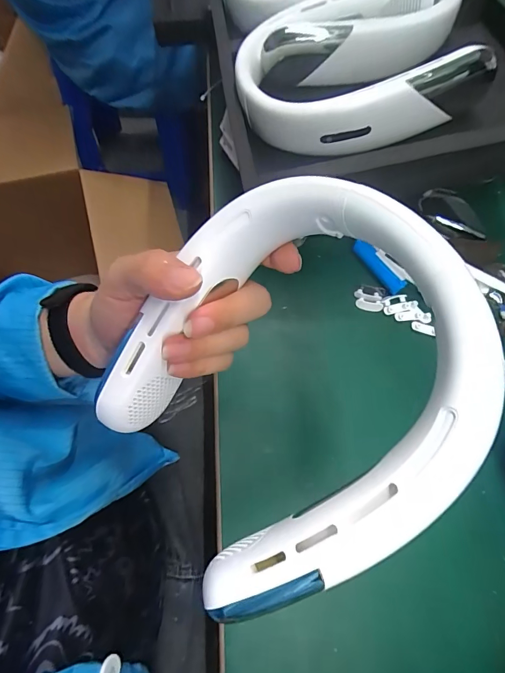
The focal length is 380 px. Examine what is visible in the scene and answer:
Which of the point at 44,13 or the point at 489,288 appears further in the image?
the point at 44,13

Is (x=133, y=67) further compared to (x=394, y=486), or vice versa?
(x=133, y=67)

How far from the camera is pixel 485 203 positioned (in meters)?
0.442

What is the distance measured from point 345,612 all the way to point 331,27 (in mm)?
514

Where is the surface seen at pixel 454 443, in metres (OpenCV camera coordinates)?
(0.071, 0.038, 0.135)

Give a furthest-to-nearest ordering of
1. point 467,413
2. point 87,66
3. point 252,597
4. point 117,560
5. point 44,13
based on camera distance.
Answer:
point 87,66
point 44,13
point 117,560
point 252,597
point 467,413

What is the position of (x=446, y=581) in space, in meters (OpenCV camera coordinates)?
(0.155, 0.195, 0.305)

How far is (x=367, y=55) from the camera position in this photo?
0.374 metres

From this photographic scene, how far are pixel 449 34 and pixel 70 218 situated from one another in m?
0.978

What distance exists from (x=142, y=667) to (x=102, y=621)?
0.079 m

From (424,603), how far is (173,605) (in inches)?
10.17

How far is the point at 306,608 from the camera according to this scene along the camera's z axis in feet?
0.987

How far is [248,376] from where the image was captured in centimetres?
36.6

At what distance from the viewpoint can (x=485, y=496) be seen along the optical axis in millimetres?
329

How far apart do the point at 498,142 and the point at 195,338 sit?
0.933 feet

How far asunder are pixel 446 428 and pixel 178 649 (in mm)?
418

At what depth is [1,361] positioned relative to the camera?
302 millimetres

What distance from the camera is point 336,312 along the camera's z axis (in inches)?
15.52

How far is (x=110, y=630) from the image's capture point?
29.9 centimetres

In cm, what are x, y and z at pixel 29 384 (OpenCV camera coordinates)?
(-18.7, 4.0, 31.5)

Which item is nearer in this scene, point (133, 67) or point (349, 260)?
point (349, 260)

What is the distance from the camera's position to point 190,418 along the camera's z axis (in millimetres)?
485

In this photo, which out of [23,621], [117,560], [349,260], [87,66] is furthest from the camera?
[87,66]
